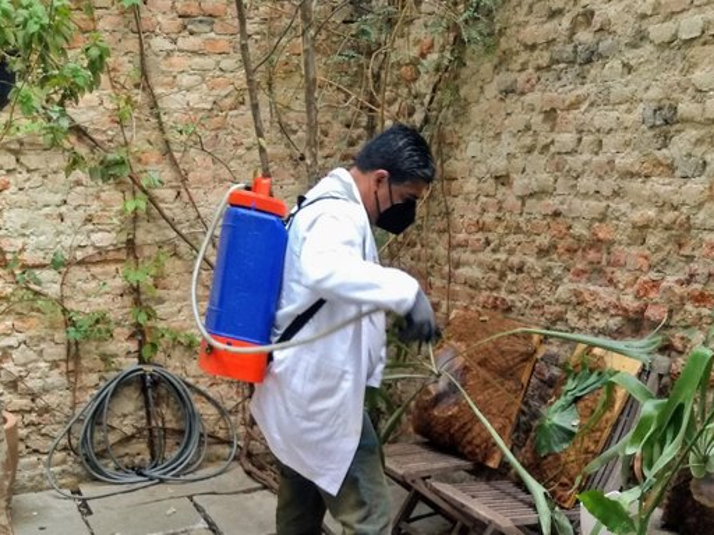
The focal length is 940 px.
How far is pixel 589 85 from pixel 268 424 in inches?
79.1

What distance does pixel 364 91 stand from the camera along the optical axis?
5.55 m

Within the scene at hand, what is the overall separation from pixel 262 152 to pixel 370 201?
2156mm

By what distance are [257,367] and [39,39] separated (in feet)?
5.23

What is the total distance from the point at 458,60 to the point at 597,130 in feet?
3.97

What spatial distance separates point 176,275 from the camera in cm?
534

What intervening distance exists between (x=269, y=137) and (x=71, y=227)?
1218 mm

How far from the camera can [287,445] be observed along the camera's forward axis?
290 cm

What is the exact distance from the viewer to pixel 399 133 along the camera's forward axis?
302 cm

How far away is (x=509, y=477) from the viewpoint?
4.04m

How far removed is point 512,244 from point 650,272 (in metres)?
0.95

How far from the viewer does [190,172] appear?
531cm

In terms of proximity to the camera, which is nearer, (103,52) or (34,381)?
(103,52)

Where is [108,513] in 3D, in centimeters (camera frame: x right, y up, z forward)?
(-123, -122, 469)

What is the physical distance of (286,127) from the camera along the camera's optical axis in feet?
18.0

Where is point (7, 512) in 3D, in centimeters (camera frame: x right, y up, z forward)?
(-120, -84, 328)

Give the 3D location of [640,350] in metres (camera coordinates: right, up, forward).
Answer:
(0.89, -0.26, 2.91)

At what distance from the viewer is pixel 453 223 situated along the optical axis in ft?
16.2

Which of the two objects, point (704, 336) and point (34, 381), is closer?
point (704, 336)

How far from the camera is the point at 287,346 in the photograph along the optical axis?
2738mm

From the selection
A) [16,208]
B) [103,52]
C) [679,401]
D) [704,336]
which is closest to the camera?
[679,401]

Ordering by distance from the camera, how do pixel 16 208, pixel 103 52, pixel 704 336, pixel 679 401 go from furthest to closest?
pixel 16 208
pixel 103 52
pixel 704 336
pixel 679 401
